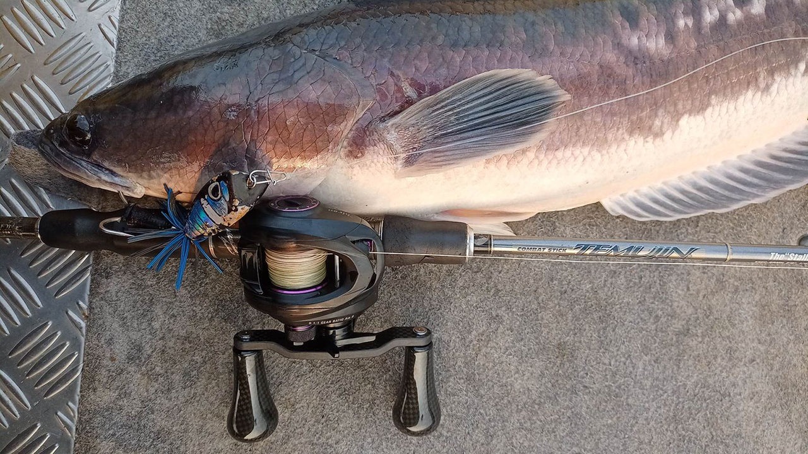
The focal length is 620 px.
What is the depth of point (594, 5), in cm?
32.9
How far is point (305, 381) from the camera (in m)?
0.384
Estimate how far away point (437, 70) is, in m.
0.310
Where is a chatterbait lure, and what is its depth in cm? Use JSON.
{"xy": [204, 215], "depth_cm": 29.1}
